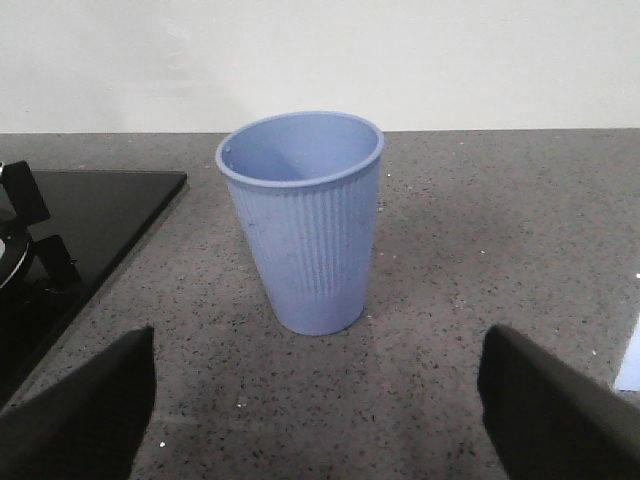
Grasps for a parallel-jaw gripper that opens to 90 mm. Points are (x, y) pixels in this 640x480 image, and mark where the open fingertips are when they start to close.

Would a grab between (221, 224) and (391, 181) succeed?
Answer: Yes

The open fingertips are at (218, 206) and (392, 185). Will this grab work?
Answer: Yes

